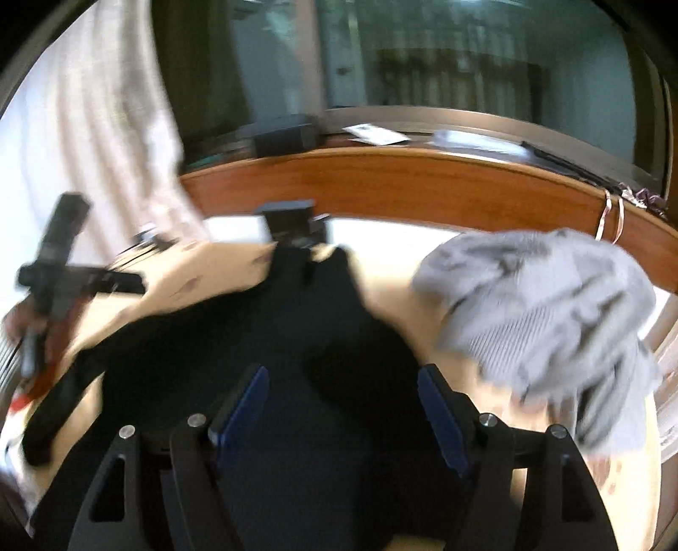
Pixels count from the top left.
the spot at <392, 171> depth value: 33.3 centimeters
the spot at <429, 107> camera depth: 33.8 centimeters
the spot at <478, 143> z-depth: 30.0 centimeters
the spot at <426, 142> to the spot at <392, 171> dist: 9.0 centimeters
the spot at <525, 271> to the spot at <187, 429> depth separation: 11.9 centimeters
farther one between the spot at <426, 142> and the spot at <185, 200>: The spot at <185, 200>
